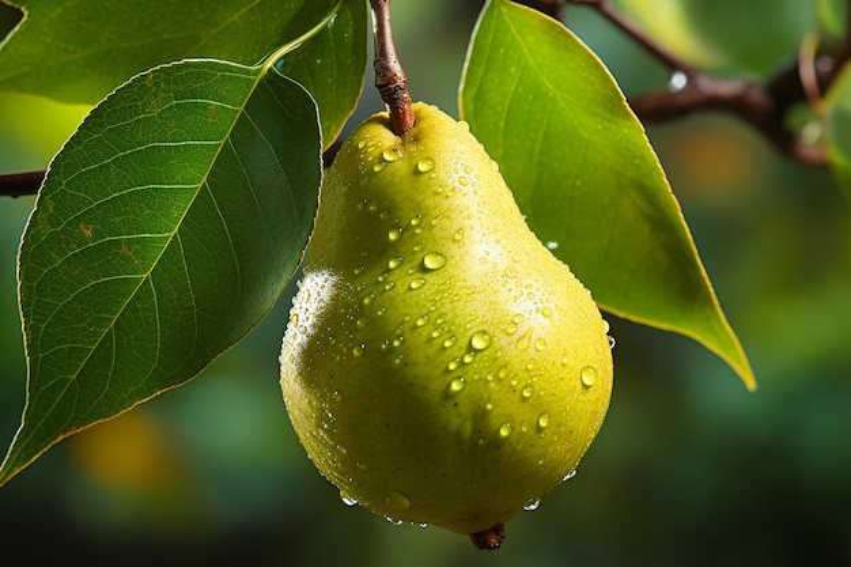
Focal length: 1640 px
How far into the scene is the pear at [439, 336], counting from the camera? Roughly is fine. Tell me briefly.
Answer: The camera is 339 mm from the pear at [439, 336].
Estimate how far from the lens the spot at [558, 437] is. Roughly is fine. Tell me briefly.
Answer: Its depth is about 348 mm.
how far away is the spot at [465, 309] from the camera in this shot
Roughly is fine. Tell me briefly.
Answer: 342 mm, roughly.
